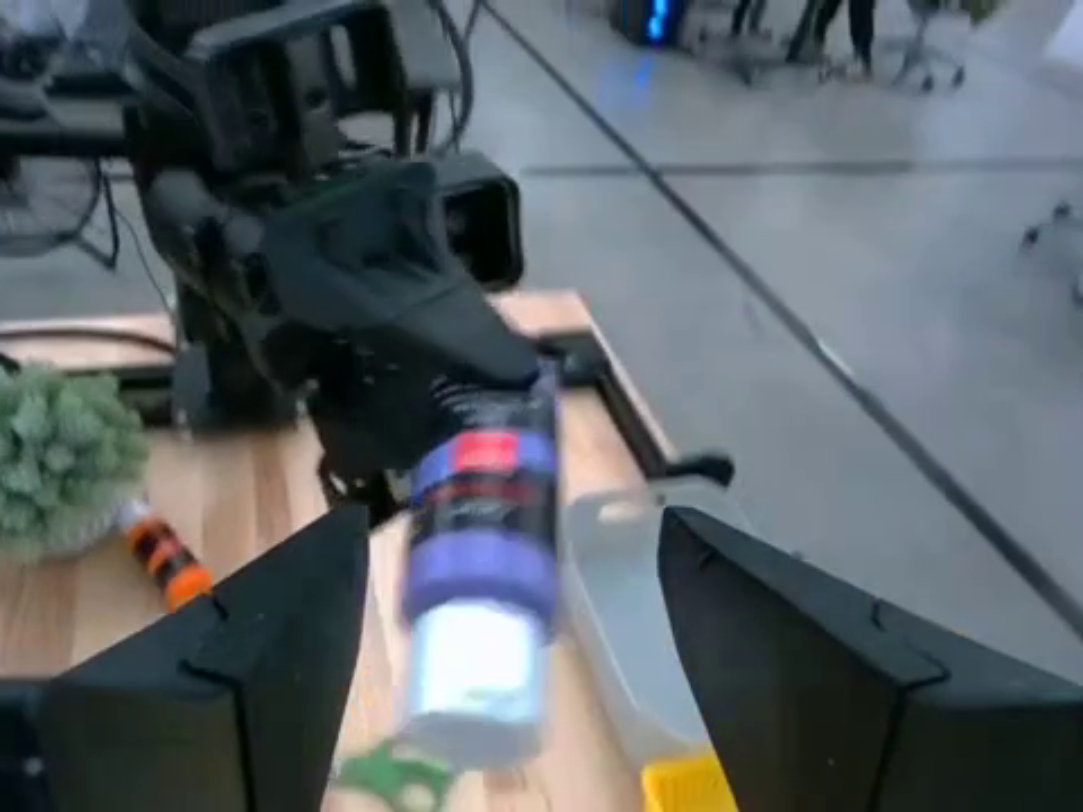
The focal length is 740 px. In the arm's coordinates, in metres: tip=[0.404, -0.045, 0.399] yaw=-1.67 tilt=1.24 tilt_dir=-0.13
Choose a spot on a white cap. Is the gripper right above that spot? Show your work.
White cap: at (479, 641)
Going straight down, the gripper lands at: (485, 663)
Gap right in the picture: about -0.001 m
Gap up in the picture: about 0.005 m
Picture right, in the arm's axes = (cos(yaw), sin(yaw)) = (cos(-1.67), sin(-1.67)) = (-0.099, -0.995)
Picture up, in the arm's axes = (-sin(yaw), cos(yaw)) = (0.995, -0.099)
Move = gap right * picture right + gap up * picture up = -0.001 * (-0.099, -0.995) + 0.005 * (0.995, -0.099) = (0.005, 0.001) m
Target = tip + move = (0.404, -0.045) + (0.005, 0.001) = (0.409, -0.044) m
Length of the move = sqrt(0.005^2 + 0.001^2) = 0.005 m
Lined up (within 0.02 m)? 0.005 < 0.02, so yes
